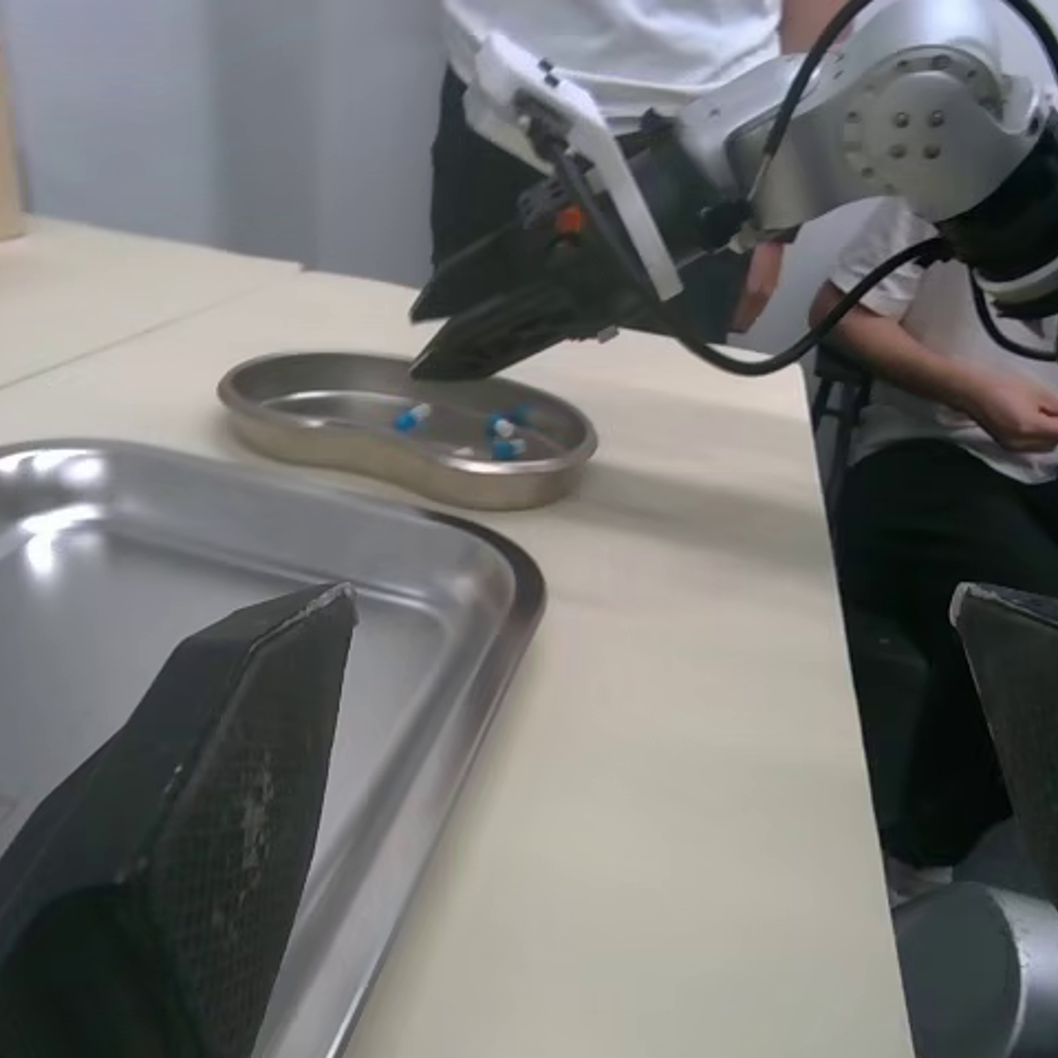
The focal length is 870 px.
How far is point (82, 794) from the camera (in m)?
0.060
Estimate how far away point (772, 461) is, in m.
0.469
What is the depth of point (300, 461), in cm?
37.5
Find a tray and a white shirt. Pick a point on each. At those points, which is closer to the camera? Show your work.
Tray: pixel (303, 428), depth ≈ 36.4 cm
White shirt: pixel (640, 54), depth ≈ 89.2 cm
Compare the depths: 36.4 < 89.2
Closer to the camera: tray
